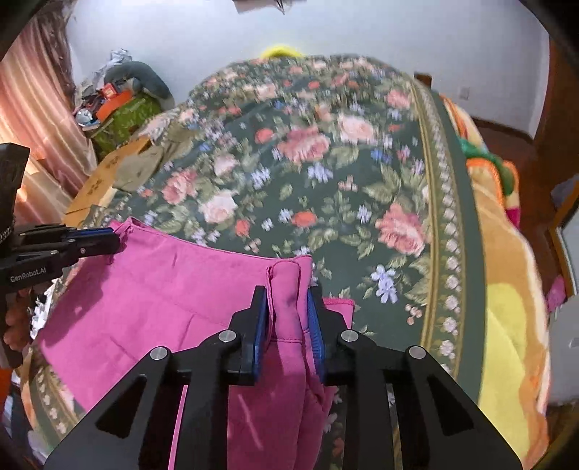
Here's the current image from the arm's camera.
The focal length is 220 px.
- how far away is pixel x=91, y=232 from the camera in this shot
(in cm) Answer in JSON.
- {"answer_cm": 14.1}
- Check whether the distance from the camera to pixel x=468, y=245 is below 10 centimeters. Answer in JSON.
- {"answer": false}
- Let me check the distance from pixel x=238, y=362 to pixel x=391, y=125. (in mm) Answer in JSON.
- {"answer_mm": 331}
